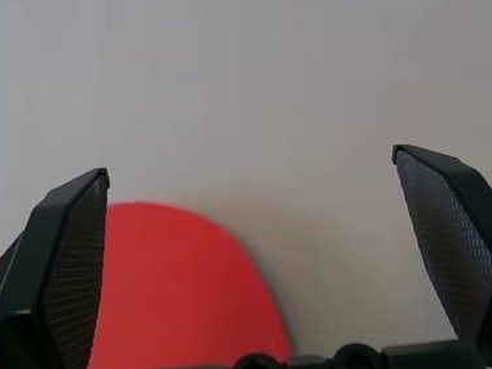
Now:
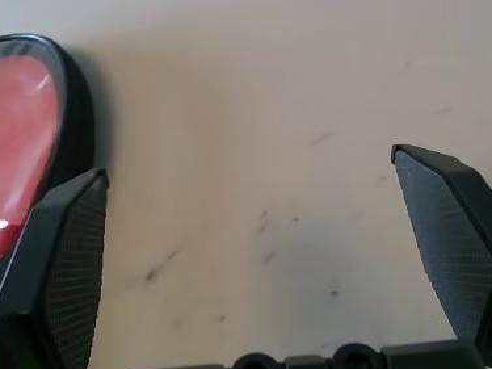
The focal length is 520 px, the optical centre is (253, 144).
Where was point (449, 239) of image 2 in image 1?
on the gripper
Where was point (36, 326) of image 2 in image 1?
on the gripper
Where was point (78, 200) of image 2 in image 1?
on the gripper
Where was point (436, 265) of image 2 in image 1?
on the gripper
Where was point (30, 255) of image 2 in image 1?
on the gripper
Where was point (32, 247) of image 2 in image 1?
on the gripper
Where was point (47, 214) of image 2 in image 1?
on the gripper
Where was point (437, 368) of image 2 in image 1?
on the gripper
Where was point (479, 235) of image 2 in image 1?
on the gripper
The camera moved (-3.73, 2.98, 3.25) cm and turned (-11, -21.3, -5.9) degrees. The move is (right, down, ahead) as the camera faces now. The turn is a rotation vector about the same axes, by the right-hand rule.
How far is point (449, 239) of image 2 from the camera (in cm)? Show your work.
Match in image 1: it moves with the camera, so can't triangulate
Estimated depth ≈ 10.4 cm
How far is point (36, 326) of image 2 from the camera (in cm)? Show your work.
Match in image 1: it moves with the camera, so can't triangulate
Estimated depth ≈ 7.9 cm
